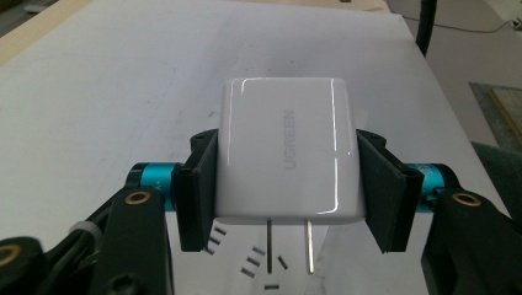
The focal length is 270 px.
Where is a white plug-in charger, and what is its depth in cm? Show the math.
Position in the image: (288, 183)
Edge pixels: (219, 151), (357, 151)
Span in the image = 357 - 219 = 138 px
Physical span ~ 4.1 cm
Depth = focal length * physical span / span in the image = 270 * 4.1 / 138 = 8.0 cm
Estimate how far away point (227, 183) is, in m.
0.08
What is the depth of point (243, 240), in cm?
15.3
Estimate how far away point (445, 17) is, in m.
1.96
